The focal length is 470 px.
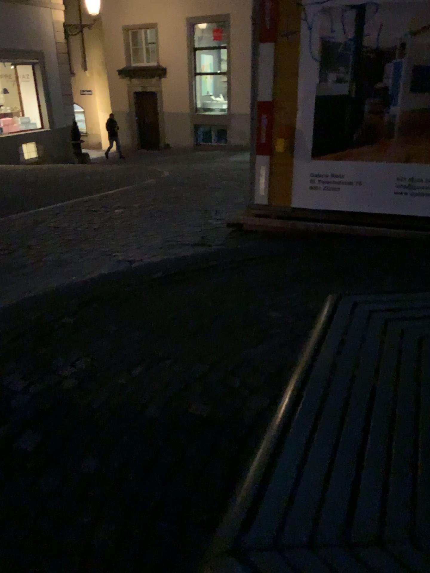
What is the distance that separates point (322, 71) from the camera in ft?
14.0

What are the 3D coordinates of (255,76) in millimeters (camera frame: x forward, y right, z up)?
(4516, 396, 1963)

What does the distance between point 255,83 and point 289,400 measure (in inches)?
151

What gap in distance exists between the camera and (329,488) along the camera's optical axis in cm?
119

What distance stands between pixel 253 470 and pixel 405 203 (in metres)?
3.81

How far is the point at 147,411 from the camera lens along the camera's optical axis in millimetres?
2045

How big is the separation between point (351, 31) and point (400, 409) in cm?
375

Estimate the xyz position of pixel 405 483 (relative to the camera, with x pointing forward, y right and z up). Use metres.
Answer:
(1.19, 0.48, -0.51)

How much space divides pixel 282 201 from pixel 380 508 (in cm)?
404

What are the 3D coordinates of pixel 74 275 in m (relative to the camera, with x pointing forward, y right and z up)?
(4.02, -1.20, 0.04)

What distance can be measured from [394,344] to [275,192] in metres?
3.38

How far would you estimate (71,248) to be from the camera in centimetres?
472

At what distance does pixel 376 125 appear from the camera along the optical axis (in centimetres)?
428

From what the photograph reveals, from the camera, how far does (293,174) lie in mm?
4684

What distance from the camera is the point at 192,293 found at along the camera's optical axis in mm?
3326

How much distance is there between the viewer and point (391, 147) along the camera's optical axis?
428 cm

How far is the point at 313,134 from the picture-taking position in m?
4.50
